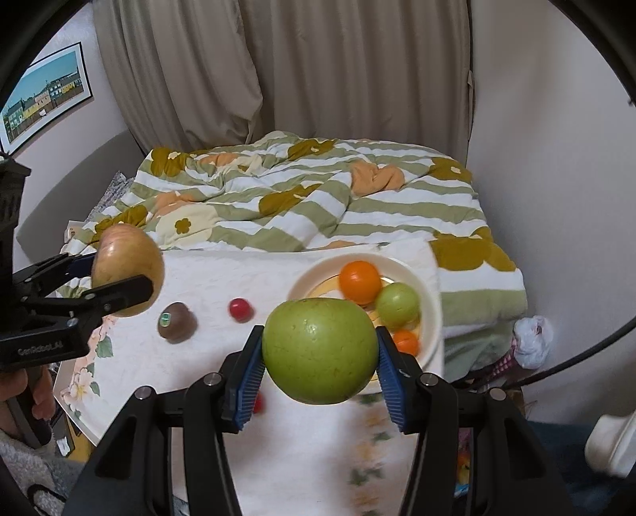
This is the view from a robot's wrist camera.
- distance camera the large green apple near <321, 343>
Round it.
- 9 cm
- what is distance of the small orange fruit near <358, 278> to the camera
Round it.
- 30 cm
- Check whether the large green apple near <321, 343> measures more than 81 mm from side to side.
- No
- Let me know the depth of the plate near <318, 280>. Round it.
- 35 cm
